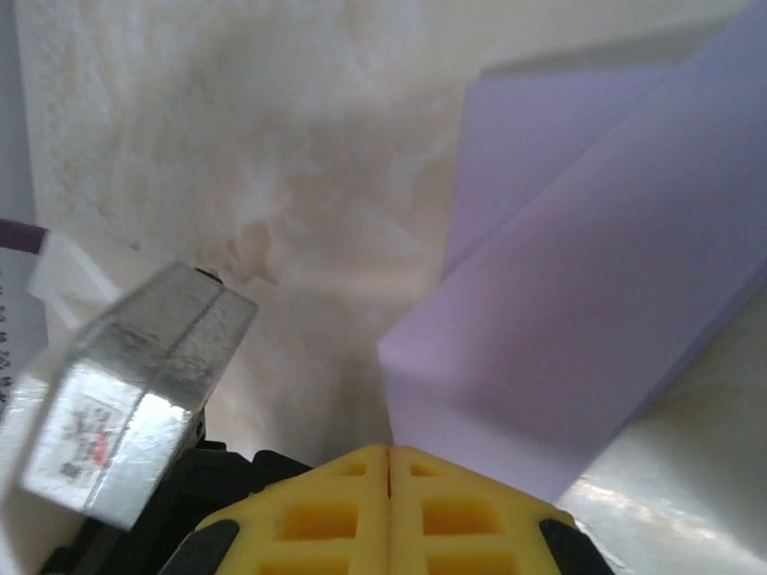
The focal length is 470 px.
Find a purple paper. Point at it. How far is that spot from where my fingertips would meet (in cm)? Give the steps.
Where the fingertips would meet: pixel (386, 470), depth ≈ 9.3 cm
Purple paper: pixel (518, 370), depth ≈ 10.6 cm
Ahead = object depth − fingertip depth = 10.6 − 9.3 = 1.3 cm
Right of the fingertips ≈ 3.0 cm
Down from the fingertips ≈ -1.8 cm
Straight-line distance = √(ahead² + right² + down²) = √(1.3² + 3.0² + (-1.8)²) = 3.7 cm
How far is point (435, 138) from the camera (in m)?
0.129
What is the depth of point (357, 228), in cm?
15.5
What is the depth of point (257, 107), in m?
0.192
